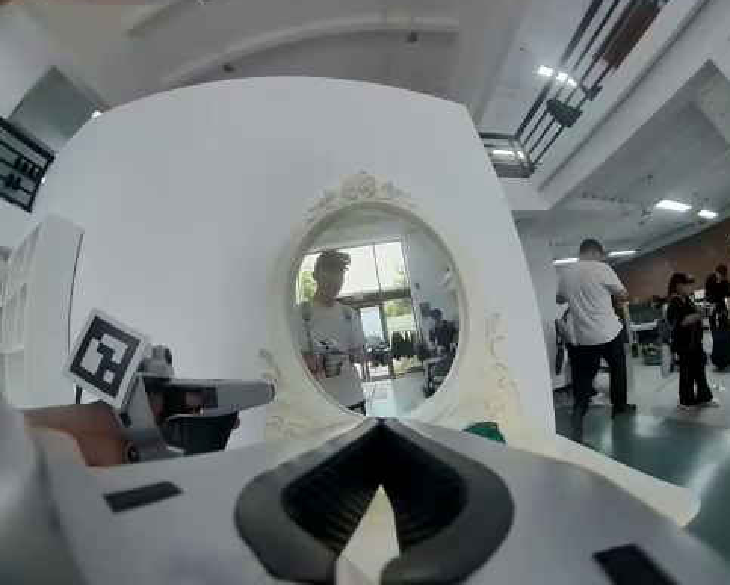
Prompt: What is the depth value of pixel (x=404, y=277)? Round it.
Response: Approximately 59 cm

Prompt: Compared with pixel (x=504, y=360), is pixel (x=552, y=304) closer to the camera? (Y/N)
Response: N

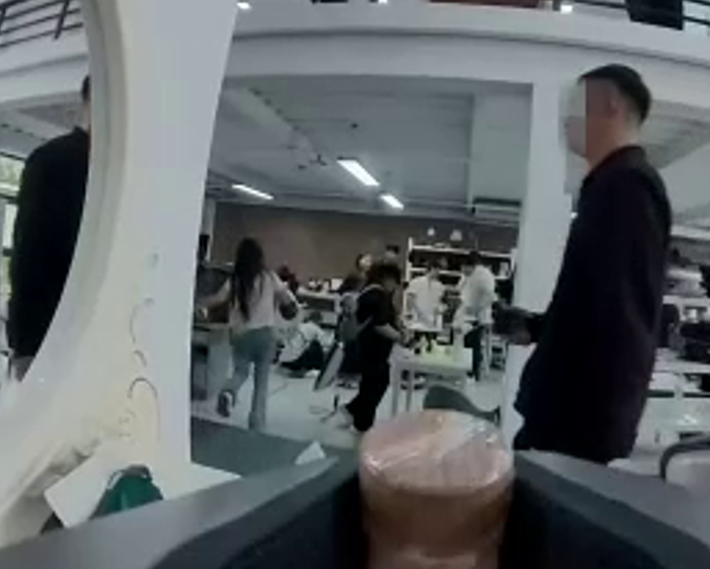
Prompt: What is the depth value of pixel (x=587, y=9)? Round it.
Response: Approximately 219 cm

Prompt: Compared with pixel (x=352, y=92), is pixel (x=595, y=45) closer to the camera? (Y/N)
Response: Y

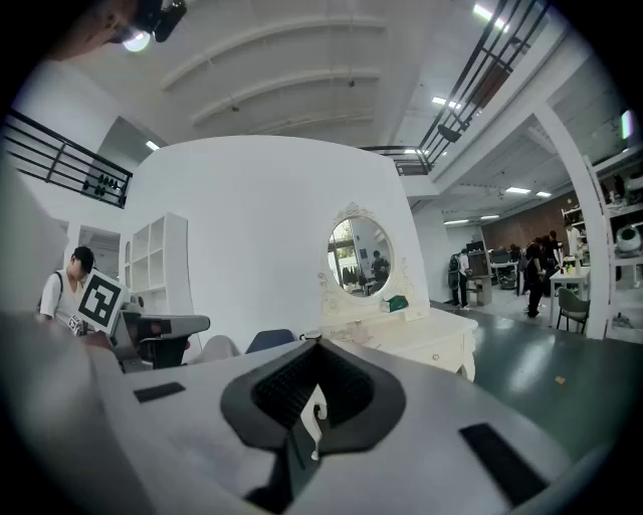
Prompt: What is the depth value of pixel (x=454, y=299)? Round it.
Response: Approximately 310 cm

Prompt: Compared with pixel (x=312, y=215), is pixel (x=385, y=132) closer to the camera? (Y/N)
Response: N

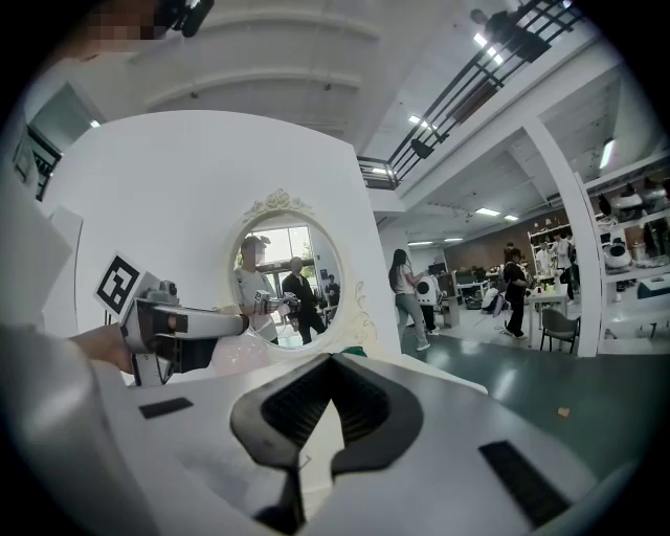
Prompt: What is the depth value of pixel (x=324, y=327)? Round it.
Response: Approximately 63 cm

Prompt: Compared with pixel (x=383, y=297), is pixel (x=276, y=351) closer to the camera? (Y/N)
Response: Y

